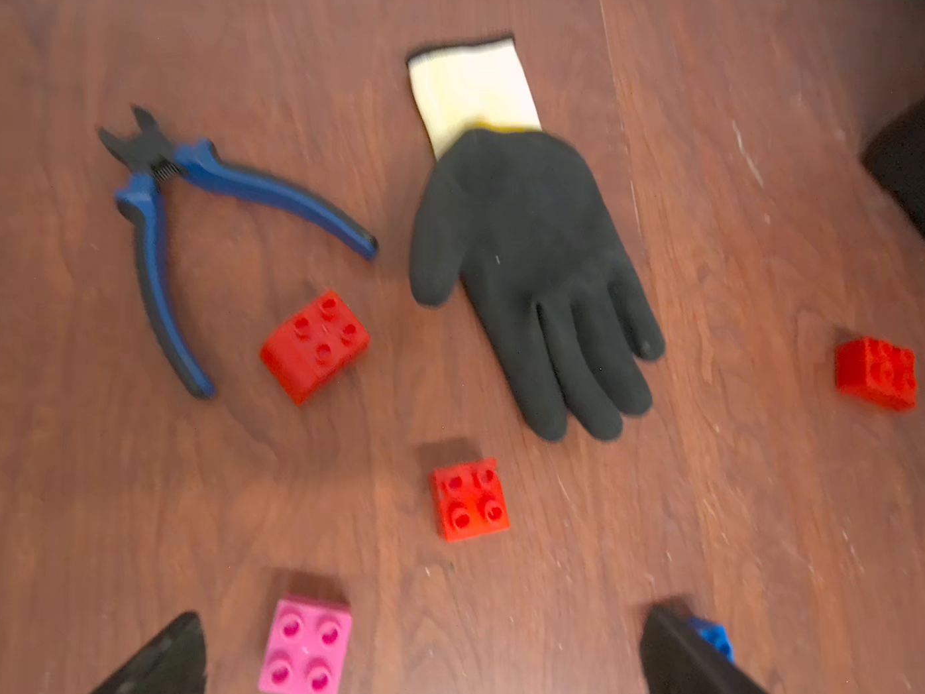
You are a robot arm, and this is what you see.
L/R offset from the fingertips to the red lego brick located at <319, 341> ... left 5.3 centimetres
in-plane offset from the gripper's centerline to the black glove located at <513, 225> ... right 4.8 centimetres, up 4.2 centimetres
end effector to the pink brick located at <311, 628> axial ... 5.8 centimetres
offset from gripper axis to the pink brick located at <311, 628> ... left 4.9 centimetres, down 8.7 centimetres
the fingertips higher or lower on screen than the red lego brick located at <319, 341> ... lower
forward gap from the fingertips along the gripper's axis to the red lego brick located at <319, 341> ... 13.9 centimetres
